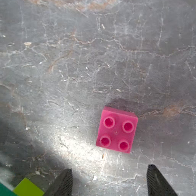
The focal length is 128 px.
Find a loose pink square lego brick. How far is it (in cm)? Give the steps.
Pixel: (116, 130)
Endpoints: (99, 125), (134, 134)
Size in pixels = sqrt((134 - 99)^2 + (134 - 125)^2) = 36 px
Physical size: about 3.2 cm
Distance from the camera = focal length * physical size / size in pixels = 128 * 3.2 / 36 = 11.4 cm
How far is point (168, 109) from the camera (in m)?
0.125
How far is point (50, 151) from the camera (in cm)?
13.8
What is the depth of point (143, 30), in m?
0.116
